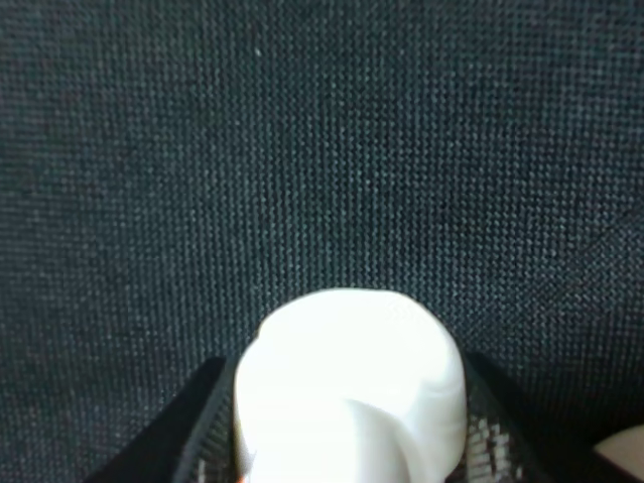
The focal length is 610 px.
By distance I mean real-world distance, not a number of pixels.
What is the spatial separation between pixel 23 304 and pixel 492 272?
11.2cm

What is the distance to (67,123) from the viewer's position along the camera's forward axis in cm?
14.1

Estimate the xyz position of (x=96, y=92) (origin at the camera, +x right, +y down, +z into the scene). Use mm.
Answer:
(-51, -34, 139)

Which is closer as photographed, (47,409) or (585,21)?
(585,21)

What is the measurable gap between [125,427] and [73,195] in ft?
0.19

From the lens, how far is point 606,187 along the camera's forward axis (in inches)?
5.40

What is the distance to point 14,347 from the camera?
0.500ft

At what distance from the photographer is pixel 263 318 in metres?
0.15

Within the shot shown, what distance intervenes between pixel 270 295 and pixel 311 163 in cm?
3.3

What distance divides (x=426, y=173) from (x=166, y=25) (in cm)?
6.6

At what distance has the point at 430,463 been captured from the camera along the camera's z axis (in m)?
0.10

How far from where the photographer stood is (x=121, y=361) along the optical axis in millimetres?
152

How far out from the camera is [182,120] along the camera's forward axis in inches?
5.50

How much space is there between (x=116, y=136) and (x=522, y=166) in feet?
0.30

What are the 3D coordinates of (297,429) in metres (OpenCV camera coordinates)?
(-0.004, 0.028, 0.093)

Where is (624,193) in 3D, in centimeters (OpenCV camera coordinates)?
(6.7, -1.1, 13.7)

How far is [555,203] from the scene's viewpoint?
13.9 centimetres

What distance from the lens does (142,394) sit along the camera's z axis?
15.3 cm

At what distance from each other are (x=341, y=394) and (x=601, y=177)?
0.08 m
